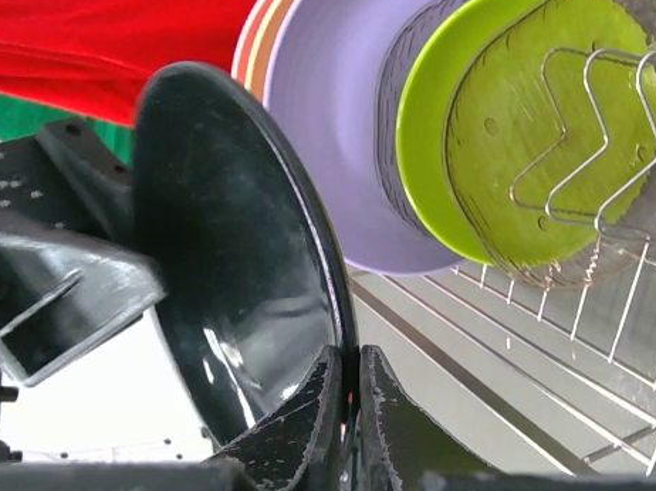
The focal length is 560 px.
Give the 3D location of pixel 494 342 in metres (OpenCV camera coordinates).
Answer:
(0.133, 0.077, 0.431)

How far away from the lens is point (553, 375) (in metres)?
0.38

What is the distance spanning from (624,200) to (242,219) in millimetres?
232

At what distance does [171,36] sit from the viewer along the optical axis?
1.515 feet

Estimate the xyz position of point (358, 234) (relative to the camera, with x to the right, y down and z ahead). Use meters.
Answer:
(0.019, -0.006, 0.338)

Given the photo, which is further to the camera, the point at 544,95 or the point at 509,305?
the point at 509,305

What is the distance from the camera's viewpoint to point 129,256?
0.650ft

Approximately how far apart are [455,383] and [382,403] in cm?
40.0

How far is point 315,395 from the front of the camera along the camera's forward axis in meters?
0.10

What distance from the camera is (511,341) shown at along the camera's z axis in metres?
0.41

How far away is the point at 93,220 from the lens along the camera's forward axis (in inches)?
10.48

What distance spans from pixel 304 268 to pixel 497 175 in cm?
15.4

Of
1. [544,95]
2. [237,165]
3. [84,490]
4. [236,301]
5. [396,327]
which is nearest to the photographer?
[84,490]

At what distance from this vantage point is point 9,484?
3.4 centimetres

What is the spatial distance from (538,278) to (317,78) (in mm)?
177

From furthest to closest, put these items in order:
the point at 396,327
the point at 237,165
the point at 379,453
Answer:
the point at 396,327 > the point at 237,165 > the point at 379,453

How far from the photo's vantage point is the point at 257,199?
187 millimetres

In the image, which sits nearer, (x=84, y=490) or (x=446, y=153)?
(x=84, y=490)

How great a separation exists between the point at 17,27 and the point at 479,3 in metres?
0.34

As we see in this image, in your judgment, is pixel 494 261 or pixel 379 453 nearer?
pixel 379 453

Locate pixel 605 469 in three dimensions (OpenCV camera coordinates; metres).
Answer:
(0.177, 0.143, 0.334)

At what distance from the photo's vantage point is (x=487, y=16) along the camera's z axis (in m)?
0.28

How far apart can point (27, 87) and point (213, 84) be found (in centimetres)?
38.8
